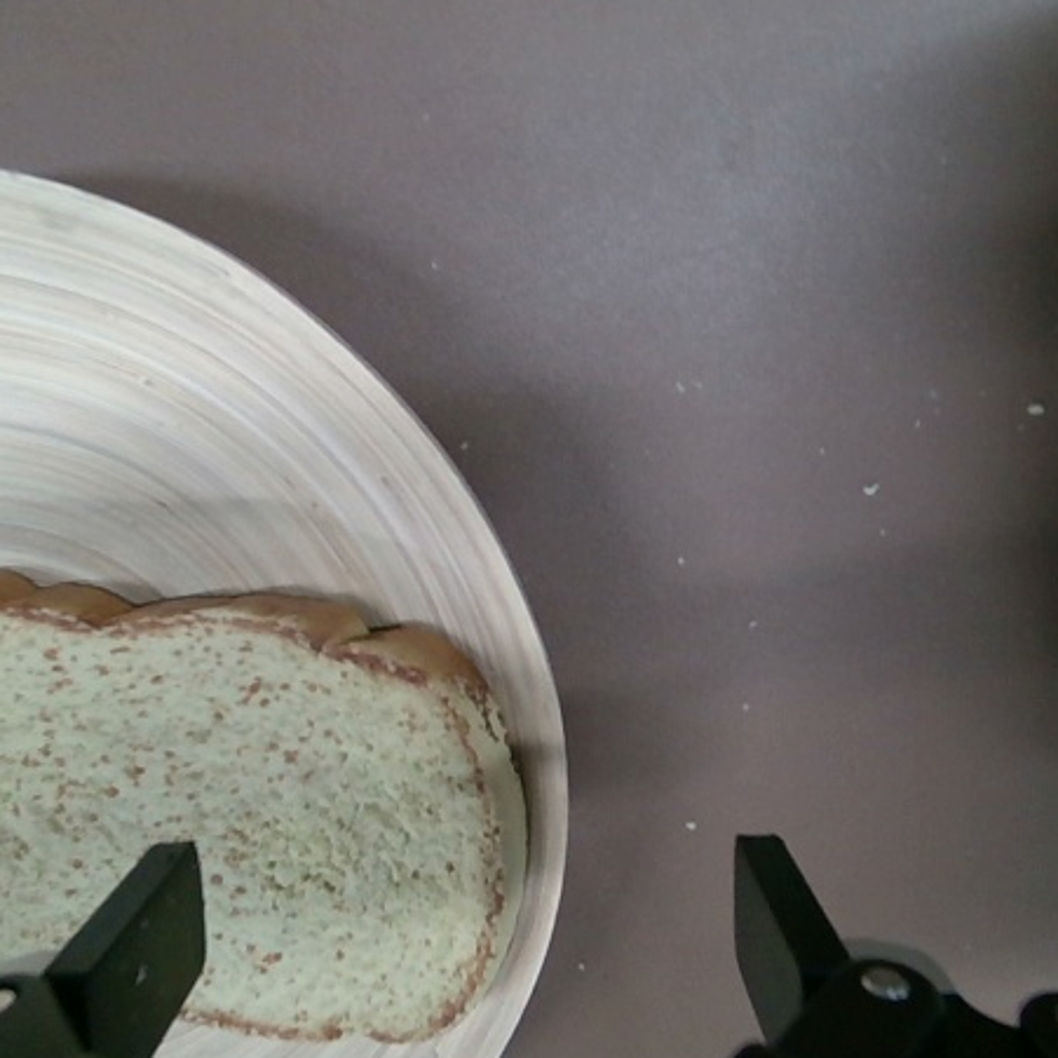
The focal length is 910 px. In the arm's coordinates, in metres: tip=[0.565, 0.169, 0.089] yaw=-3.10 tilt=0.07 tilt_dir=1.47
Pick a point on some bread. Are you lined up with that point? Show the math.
Bread: at (327, 754)
Going straight down, the gripper lands at: (479, 764)
Offset right in the image ≈ -0.036 m
Offset up in the image ≈ -0.002 m
Image right, in the arm's axes = (cos(yaw), sin(yaw)) = (cos(-3.10), sin(-3.10)) = (-0.999, -0.042)
Image up, in the arm's axes = (-sin(yaw), cos(yaw)) = (0.042, -0.999)
Move = offset right · image right + offset up · image up = -0.036 · (-0.999, -0.042) + (-0.002) · (0.042, -0.999) = (0.036, 0.004) m
Target = tip + move = (0.565, 0.169) + (0.036, 0.004) = (0.601, 0.173) m
Length of the move = √(0.036² + 0.004²) = 0.036 m
Lined up (within 0.02 m)? 0.036 ≥ 0.02, so no
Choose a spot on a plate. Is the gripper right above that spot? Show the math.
Plate: at (36, 381)
Going straight down, the gripper lands at: (479, 764)
Offset right in the image ≈ -0.104 m
Offset up in the image ≈ 0.084 m
Image right, in the arm's axes = (cos(yaw), sin(yaw)) = (cos(-3.10), sin(-3.10)) = (-0.999, -0.042)
Image up, in the arm's axes = (-sin(yaw), cos(yaw)) = (0.042, -0.999)
Move = offset right · image right + offset up · image up = -0.104 · (-0.999, -0.042) + 0.084 · (0.042, -0.999) = (0.107, -0.080) m
Target = tip + move = (0.565, 0.169) + (0.107, -0.080) = (0.672, 0.089) m
Length of the move = √(0.107² + (-0.080)²) = 0.134 m
Lined up (within 0.02 m)? 0.134 ≥ 0.02, so no
